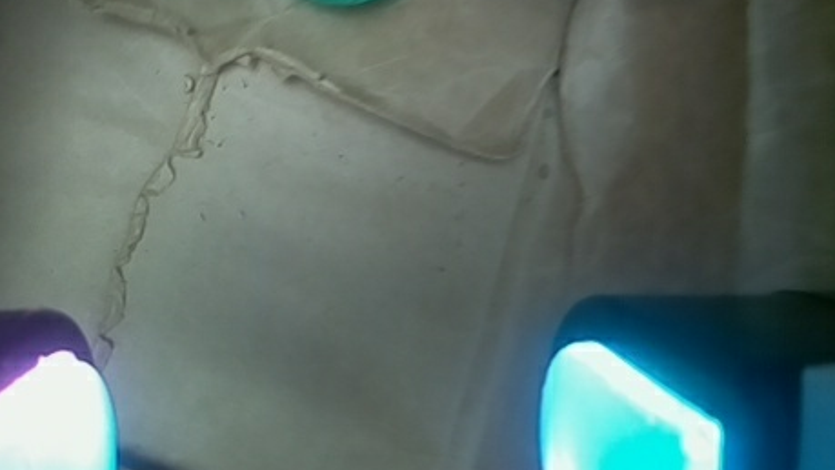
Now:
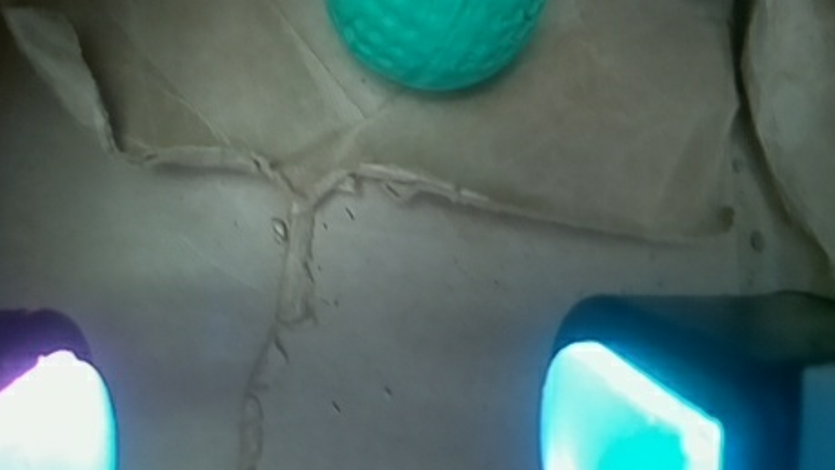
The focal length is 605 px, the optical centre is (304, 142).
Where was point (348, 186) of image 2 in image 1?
[245, 61]
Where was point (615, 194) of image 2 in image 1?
[438, 109]
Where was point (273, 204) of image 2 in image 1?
[189, 64]
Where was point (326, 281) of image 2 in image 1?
[216, 127]
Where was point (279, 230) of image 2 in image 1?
[188, 83]
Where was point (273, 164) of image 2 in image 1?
[190, 32]
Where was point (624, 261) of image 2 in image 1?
[437, 161]
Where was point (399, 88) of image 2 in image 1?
out of view
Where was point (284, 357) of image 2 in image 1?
[173, 175]
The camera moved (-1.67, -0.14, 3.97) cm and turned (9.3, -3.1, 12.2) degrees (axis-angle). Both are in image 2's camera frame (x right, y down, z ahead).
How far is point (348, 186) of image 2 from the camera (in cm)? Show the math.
Match in image 1: (245, 61)
Lens distortion: small
With the camera's turn undone = (245, 61) rotated by (-9.3, 3.1, -12.2) degrees = (273, 170)
Shift in x = 273 - 348 = -75 px
Pixels from centre = 273 - 304 = -31 px
Depth = (focal length · move right - pixels from centre · move ahead) / shift = (605 · (-1.67) - (-31) · 3.97) / (-75) = (-1010.35 - (-123.07)) / (-75) = -887.28 / (-75) = 11.8 cm
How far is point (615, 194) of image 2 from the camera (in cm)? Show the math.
Match in image 1: (438, 109)
Lens distortion: small
With the camera's turn undone = (438, 109) rotated by (-9.3, 3.1, -12.2) degrees = (473, 175)
Shift in x = 473 - 615 = -142 px
Pixels from centre = 473 - 304 = 169 px
Depth = (focal length · move right - pixels from centre · move ahead) / shift = (605 · (-1.67) - 169 · 3.97) / (-142) = (-1010.35 - 670.93) / (-142) = -1681.28 / (-142) = 11.8 cm
